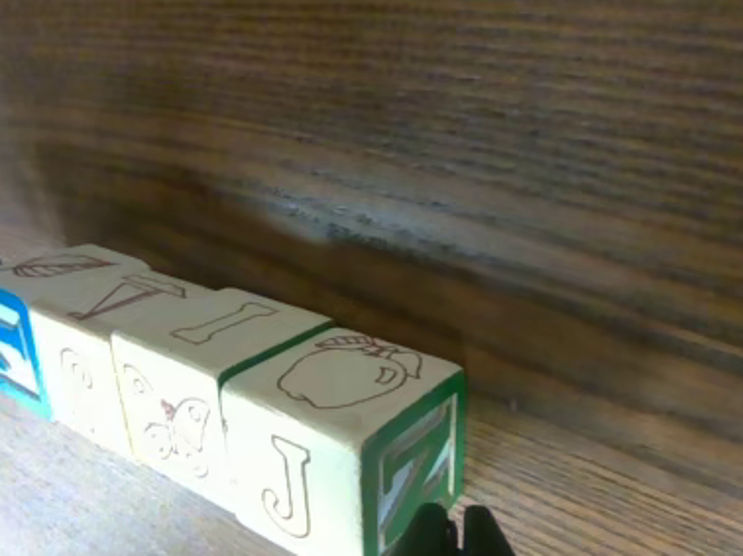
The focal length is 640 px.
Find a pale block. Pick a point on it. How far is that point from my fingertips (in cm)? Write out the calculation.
Where the fingertips would meet: at (449, 536), depth ≈ 9.5 cm
Pale block: at (344, 411), depth ≈ 9.8 cm
Forward = object depth - fingertip depth = 9.8 - 9.5 = 0.3 cm
Right of the fingertips ≈ -1.6 cm
Down from the fingertips ≈ -1.8 cm
Straight-line distance = √(forward² + right² + down²) = √(0.3² + (-1.6)² + (-1.8)²) = 2.4 cm
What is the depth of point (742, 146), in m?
0.080
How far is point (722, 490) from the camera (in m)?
0.096
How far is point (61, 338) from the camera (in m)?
0.128
